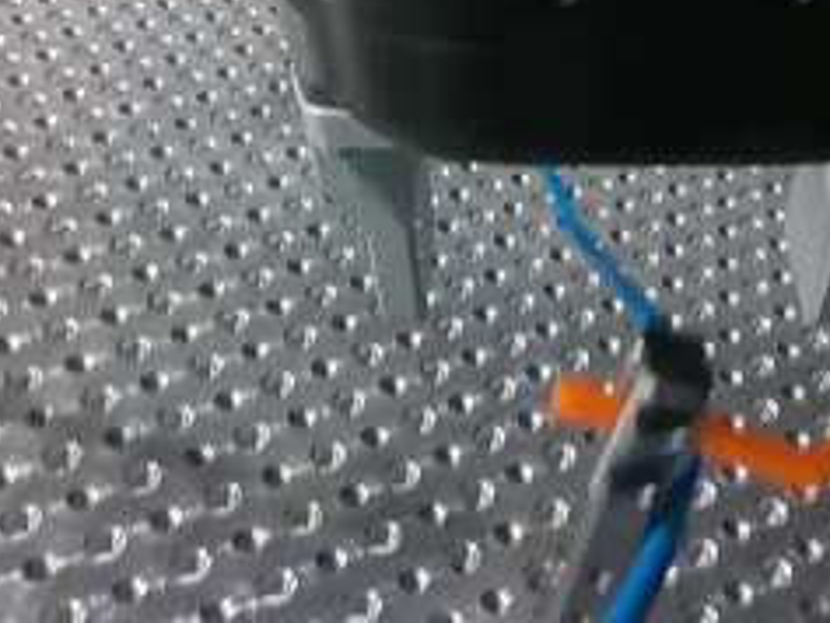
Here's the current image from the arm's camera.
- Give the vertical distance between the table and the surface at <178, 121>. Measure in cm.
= 0.0
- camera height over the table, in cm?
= 22.0
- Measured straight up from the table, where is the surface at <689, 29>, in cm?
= 18.7
